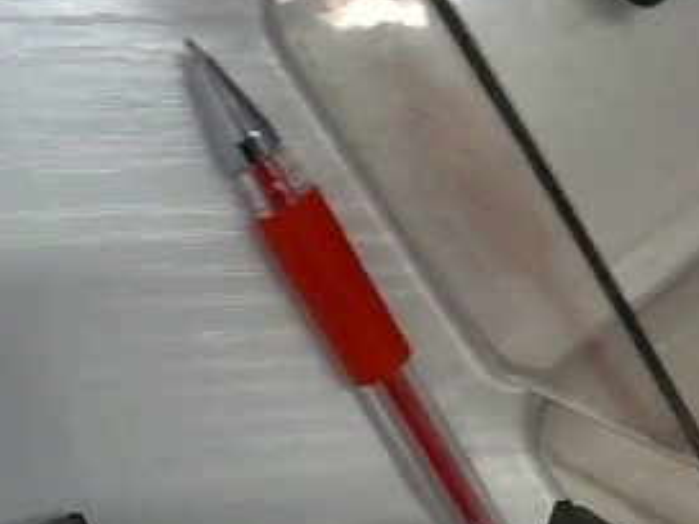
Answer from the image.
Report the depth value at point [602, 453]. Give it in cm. ~17.2 cm.
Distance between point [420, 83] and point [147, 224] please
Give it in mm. ~46 mm.
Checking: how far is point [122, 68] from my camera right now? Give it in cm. ~14.7 cm.
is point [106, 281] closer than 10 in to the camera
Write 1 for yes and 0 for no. 1
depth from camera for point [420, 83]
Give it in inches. ~6.2 in.
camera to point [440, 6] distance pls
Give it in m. ~0.152 m.
